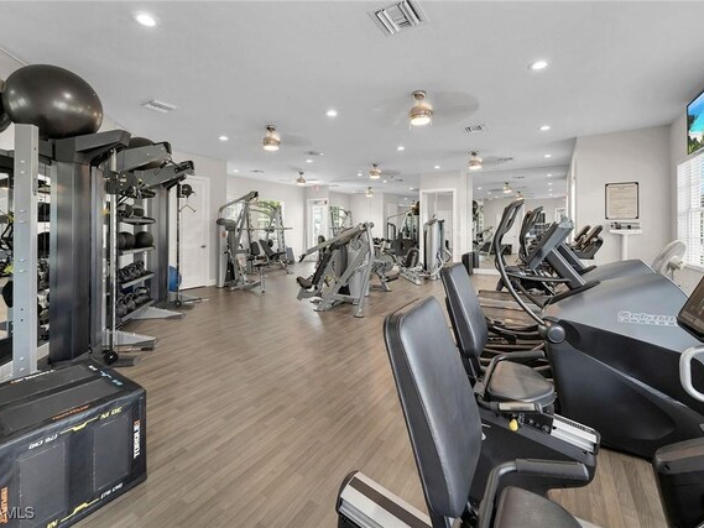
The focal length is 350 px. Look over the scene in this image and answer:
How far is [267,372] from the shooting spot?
2.95 metres

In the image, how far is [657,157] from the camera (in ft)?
18.3

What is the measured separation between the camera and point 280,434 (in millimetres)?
2042

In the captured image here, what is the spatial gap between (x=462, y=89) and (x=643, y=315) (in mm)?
3220

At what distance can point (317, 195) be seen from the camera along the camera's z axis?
12991 mm

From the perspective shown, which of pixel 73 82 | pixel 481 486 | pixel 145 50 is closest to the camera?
pixel 481 486

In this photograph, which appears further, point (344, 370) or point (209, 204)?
point (209, 204)

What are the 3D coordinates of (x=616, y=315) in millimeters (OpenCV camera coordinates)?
(1362, 268, 1812)

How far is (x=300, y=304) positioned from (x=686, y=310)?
5131 mm

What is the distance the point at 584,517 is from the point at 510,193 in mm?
14859

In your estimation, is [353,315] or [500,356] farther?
[353,315]

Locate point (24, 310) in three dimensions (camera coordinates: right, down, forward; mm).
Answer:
(-1978, 283, 2045)

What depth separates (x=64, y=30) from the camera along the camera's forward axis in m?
2.76

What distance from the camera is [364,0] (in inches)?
96.8

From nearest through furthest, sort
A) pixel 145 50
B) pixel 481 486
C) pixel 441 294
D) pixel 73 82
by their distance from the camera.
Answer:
pixel 481 486 → pixel 73 82 → pixel 145 50 → pixel 441 294

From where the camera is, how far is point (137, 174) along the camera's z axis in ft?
12.5

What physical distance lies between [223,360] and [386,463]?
79.0 inches

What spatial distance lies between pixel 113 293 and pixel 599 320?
12.1 feet

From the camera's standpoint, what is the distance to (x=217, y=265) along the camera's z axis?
25.2 feet

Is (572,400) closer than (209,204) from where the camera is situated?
Yes

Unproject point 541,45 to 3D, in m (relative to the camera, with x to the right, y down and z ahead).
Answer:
(1.66, -1.92, 3.07)

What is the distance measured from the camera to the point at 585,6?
2.55 meters

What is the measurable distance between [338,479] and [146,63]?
3.90m
